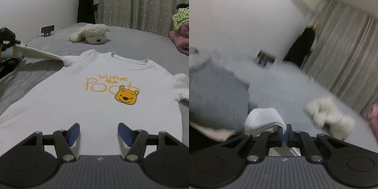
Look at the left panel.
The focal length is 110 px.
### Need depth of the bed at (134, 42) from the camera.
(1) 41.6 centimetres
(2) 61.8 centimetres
2

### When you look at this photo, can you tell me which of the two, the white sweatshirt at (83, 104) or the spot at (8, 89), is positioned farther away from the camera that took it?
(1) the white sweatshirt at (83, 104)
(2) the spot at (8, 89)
2

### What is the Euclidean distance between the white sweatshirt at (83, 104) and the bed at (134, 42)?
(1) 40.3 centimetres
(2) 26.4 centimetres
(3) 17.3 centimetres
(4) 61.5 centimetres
4

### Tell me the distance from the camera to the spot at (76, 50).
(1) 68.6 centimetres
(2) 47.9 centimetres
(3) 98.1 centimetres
2

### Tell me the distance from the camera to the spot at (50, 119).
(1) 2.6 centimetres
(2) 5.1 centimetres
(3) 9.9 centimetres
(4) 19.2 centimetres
4

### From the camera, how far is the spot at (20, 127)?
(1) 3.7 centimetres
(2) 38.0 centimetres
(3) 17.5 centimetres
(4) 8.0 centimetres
3

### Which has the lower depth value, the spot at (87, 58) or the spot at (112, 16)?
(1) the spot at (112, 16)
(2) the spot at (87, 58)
2

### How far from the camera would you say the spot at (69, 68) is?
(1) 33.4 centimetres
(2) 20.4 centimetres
1

